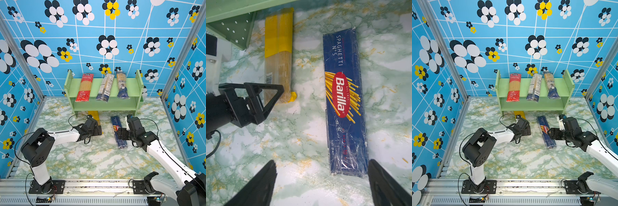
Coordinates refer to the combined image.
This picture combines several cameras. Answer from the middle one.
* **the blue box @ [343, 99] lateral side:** right
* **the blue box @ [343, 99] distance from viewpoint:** 0.211 m
